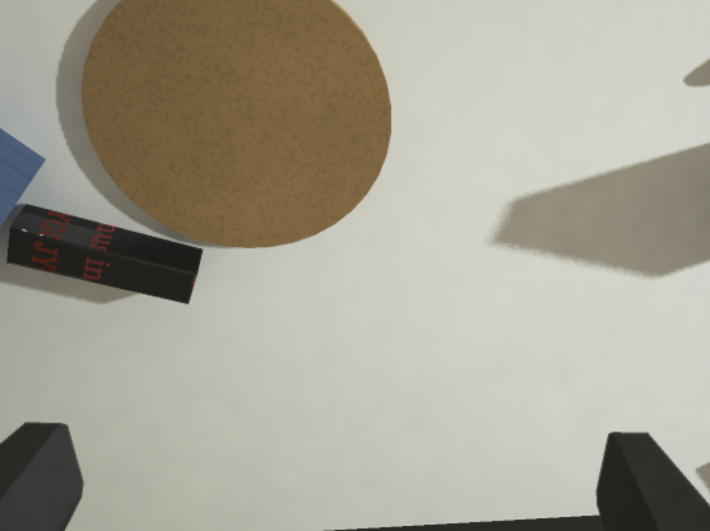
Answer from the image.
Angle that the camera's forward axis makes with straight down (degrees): 37
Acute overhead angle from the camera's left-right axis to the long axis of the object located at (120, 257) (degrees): 21
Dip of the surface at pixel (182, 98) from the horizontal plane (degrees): 0
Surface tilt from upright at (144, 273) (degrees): 90
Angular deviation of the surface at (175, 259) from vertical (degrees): 0
